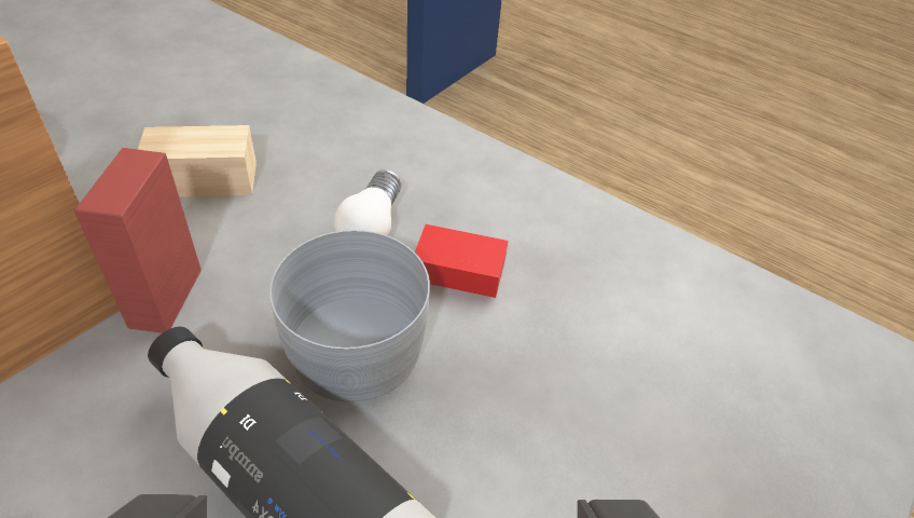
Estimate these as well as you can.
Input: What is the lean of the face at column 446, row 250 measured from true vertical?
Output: about 90 deg
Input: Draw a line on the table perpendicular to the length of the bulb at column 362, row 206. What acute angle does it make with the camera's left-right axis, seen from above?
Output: about 14 deg
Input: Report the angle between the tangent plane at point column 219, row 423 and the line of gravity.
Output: about 60 deg
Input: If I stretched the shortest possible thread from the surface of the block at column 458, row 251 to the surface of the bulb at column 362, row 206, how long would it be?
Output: about 2.5 centimetres
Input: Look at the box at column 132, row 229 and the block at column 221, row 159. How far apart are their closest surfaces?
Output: about 8.1 centimetres
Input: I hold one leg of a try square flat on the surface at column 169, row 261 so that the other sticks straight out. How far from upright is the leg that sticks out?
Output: about 90 deg
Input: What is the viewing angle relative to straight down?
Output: about 44 deg
